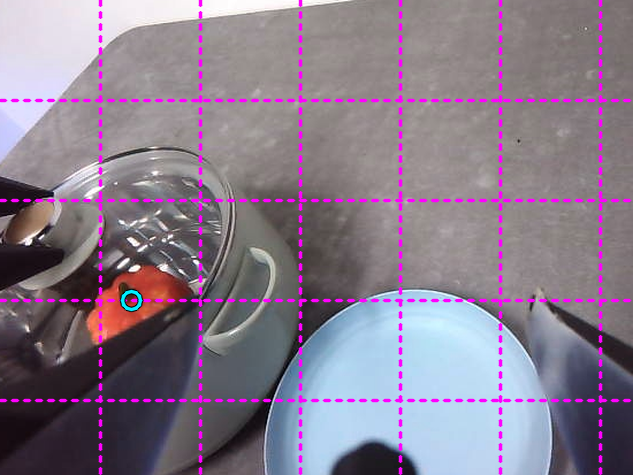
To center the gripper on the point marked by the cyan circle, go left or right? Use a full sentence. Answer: From the hand's current position, the point marked by the cyan circle is to the left.
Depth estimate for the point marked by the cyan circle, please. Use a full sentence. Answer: By my estimate, the point marked by the cyan circle is 38.6cm from the camera.
